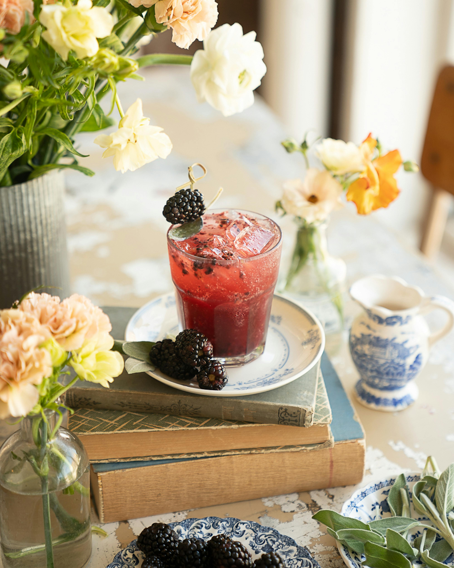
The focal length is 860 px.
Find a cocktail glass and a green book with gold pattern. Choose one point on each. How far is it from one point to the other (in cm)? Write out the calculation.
Cocktail glass: at (227, 281), depth ~ 63.5 cm
Green book with gold pattern: at (191, 433), depth ~ 63.3 cm
Gap in the image plane ~ 11.4 cm
Depth gap = 63.5 - 63.3 = 0.2 cm
Total distance = sqrt(gap in the image plane**2 + depth gap**2) = sqrt(11.4**2 + 0.2**2) = 11.4 cm
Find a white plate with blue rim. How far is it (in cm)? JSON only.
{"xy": [257, 374], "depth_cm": 66.9}
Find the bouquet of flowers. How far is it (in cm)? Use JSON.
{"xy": [325, 199], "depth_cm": 76.1}
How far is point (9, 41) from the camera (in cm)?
52.4
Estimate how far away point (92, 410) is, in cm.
64.5
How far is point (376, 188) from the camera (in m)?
0.732
